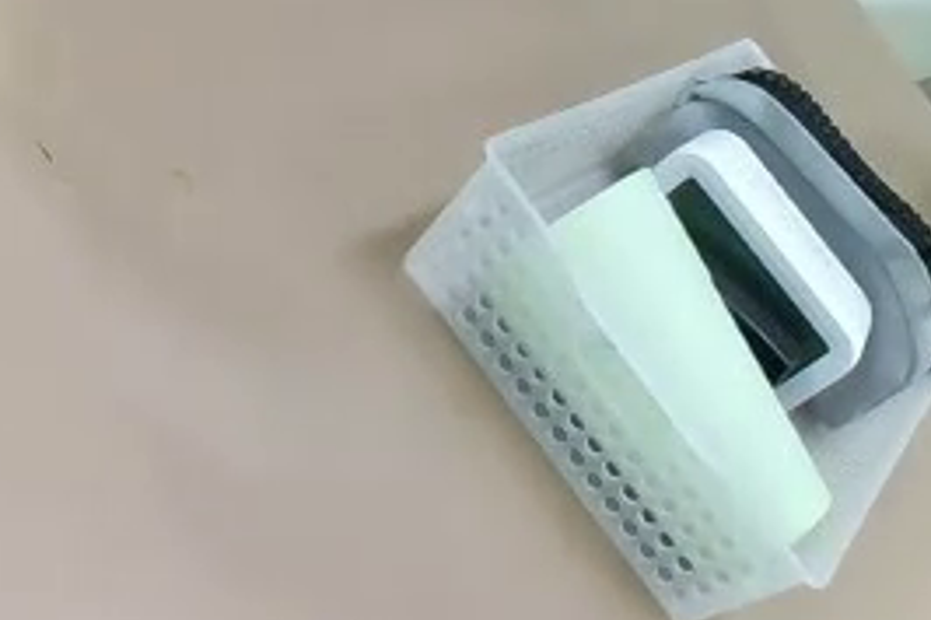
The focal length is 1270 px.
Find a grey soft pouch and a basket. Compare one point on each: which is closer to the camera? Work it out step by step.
Grey soft pouch: at (908, 271), depth: about 62.4 cm
Basket: at (488, 264), depth: about 49.9 cm
Depths: 49.9 < 62.4
Answer: basket
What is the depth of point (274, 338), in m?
0.449
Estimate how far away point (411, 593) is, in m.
0.430
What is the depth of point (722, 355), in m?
0.521
